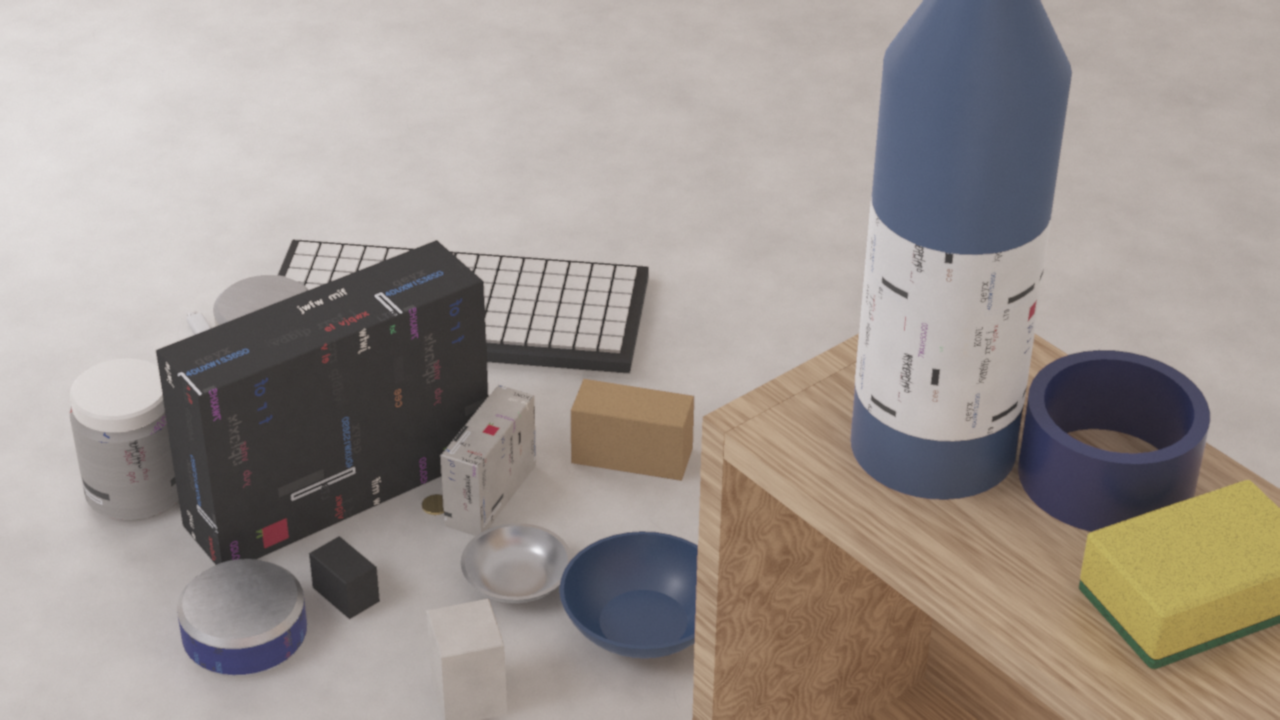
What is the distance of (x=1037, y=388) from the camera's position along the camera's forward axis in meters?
1.17

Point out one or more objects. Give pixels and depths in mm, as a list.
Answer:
- can [242,617]: 1518 mm
- block [344,577]: 1550 mm

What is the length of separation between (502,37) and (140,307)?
0.52m

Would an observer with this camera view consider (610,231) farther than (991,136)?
Yes

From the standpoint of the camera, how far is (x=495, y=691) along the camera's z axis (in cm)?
148.2

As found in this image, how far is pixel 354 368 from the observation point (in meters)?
1.57

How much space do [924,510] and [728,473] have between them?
120 millimetres

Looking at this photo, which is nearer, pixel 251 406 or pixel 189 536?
pixel 251 406

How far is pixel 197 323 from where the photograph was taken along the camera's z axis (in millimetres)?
1817

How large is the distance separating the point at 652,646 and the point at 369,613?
0.21 metres

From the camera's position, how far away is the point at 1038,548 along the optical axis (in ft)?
3.76

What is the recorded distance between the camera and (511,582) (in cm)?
159.2

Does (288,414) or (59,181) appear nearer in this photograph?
(288,414)

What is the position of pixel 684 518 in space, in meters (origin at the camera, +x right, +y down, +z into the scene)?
(0.032, 0.115, 1.652)

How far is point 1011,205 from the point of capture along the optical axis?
1.06 m

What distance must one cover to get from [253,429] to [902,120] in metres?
0.64

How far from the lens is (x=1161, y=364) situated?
1.19m

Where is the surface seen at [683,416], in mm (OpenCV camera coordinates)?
(32, 41, 1661)
